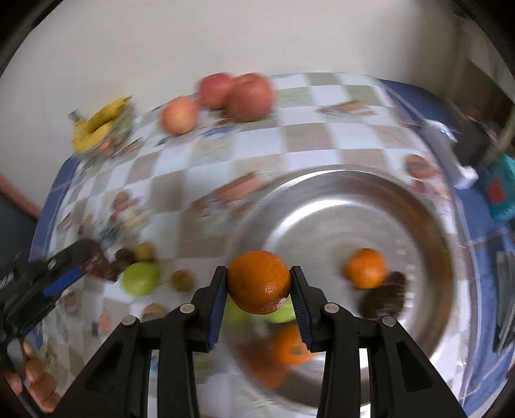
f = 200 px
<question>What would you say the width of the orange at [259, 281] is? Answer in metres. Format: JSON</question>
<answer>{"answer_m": 0.035}</answer>
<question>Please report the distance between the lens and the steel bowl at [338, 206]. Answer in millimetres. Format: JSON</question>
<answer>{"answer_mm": 196}</answer>
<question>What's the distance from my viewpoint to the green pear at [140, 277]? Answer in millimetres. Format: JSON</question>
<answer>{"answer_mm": 168}</answer>
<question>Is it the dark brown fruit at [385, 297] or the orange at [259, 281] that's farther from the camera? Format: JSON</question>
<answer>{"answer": "dark brown fruit"}</answer>
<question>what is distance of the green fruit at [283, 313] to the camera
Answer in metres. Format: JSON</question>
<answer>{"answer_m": 0.142}</answer>
